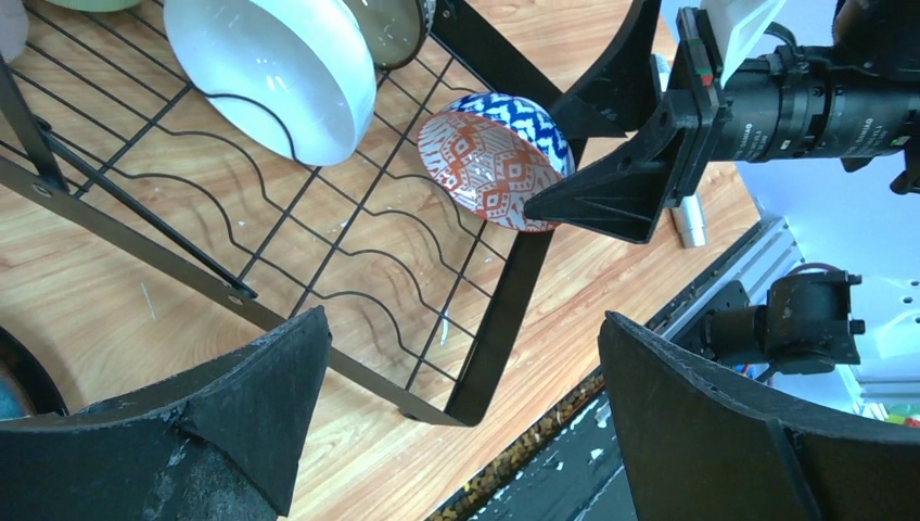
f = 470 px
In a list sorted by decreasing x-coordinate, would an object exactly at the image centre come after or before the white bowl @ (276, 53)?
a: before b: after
a
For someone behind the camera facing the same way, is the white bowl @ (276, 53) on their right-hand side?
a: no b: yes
a
